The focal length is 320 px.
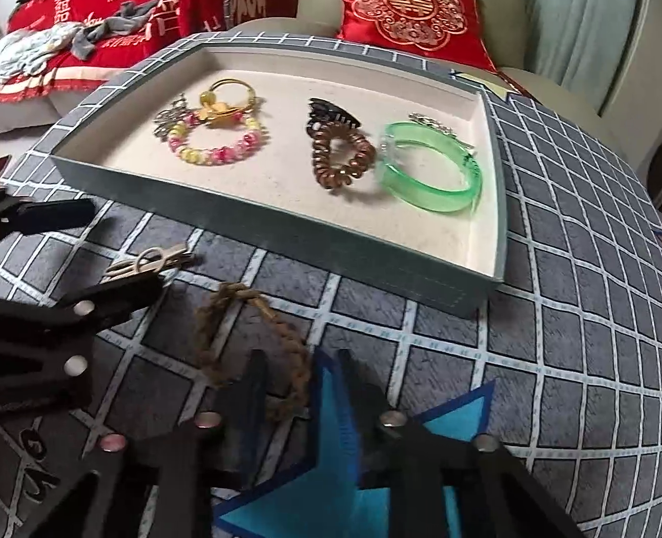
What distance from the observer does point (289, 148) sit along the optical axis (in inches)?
7.82

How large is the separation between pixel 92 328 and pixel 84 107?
0.337 metres

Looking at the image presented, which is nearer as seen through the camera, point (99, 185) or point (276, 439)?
point (276, 439)

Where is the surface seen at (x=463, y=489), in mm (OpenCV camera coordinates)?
(35, 54, 59)

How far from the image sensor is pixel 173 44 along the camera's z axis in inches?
14.04

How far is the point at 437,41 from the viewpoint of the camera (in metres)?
0.604

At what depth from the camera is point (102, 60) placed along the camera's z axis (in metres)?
0.721

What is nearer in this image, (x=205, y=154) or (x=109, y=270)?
(x=109, y=270)

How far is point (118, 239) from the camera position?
0.508 ft

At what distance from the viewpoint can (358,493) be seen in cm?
10.1

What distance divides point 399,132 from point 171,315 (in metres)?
0.186

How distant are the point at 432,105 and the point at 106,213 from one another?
0.281m

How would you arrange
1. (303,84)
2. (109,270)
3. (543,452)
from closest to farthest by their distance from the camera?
(543,452) → (109,270) → (303,84)

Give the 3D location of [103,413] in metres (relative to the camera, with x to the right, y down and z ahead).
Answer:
(-0.101, 0.065, 0.103)

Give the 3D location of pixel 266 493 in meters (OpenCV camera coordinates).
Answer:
(-0.023, 0.087, 0.098)

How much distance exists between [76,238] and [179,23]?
0.836 m

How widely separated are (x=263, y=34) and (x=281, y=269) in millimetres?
421

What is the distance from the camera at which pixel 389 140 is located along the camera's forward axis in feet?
0.627

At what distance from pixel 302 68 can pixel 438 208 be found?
20.3cm

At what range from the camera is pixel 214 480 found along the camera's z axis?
0.194 ft

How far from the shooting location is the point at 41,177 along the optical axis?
7.46 inches

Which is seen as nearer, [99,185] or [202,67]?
[99,185]

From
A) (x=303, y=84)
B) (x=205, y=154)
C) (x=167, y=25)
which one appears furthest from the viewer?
(x=167, y=25)
